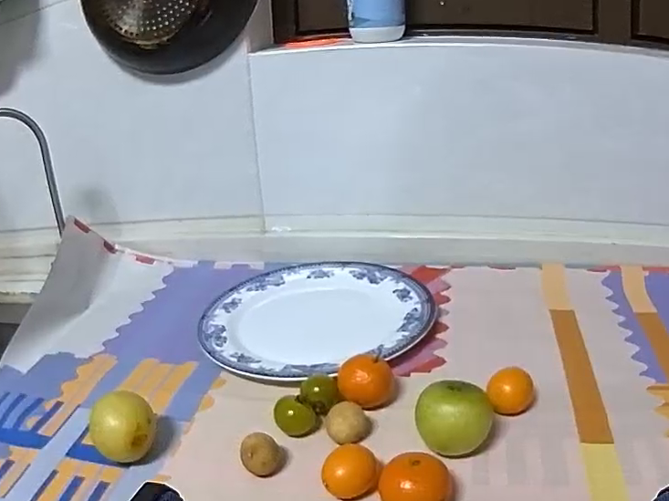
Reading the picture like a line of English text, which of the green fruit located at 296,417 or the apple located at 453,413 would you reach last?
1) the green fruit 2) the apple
2) the apple
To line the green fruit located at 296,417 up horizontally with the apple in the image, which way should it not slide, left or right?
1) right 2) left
2) left
